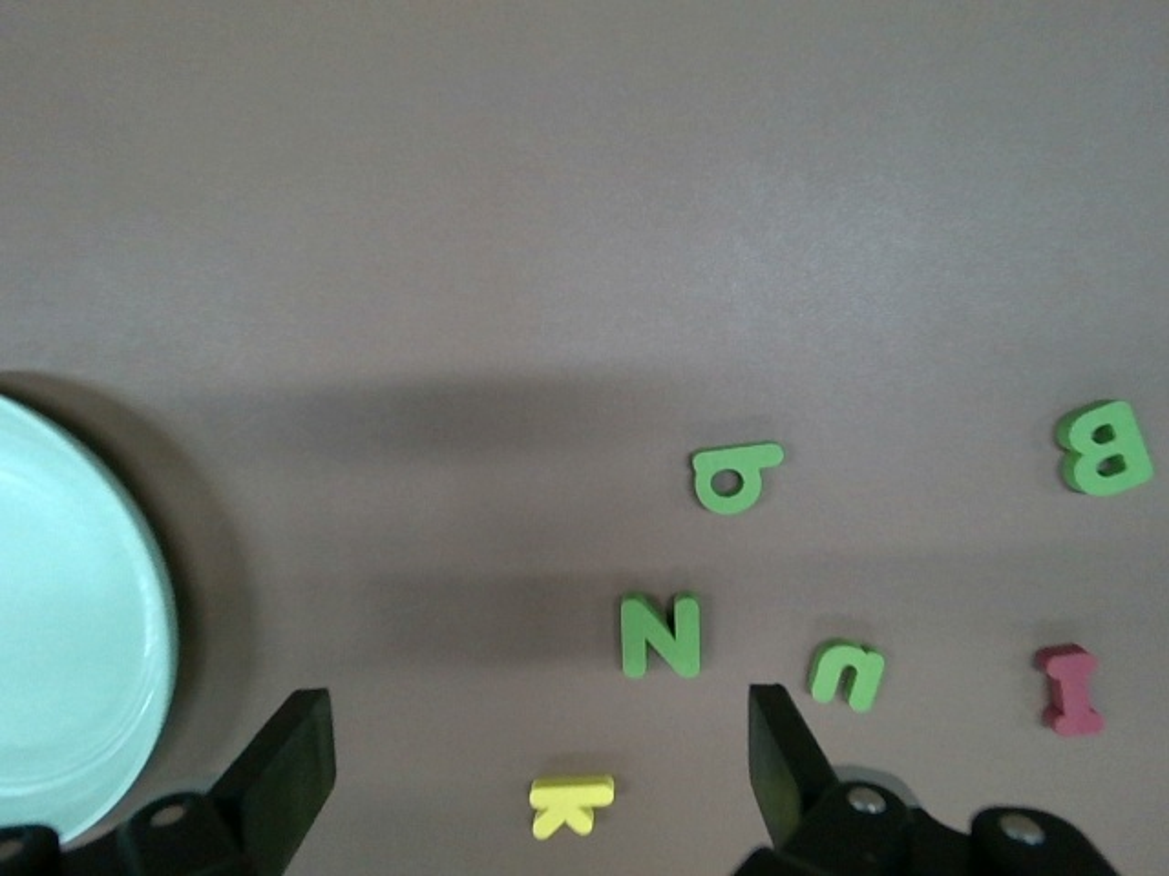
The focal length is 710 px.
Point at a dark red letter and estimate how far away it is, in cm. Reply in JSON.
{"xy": [1067, 687], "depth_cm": 25.6}
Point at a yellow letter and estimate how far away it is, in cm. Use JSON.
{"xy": [572, 803], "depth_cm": 27.5}
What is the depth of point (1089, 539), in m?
0.257
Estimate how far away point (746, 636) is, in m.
0.271
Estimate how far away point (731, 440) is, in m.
0.262
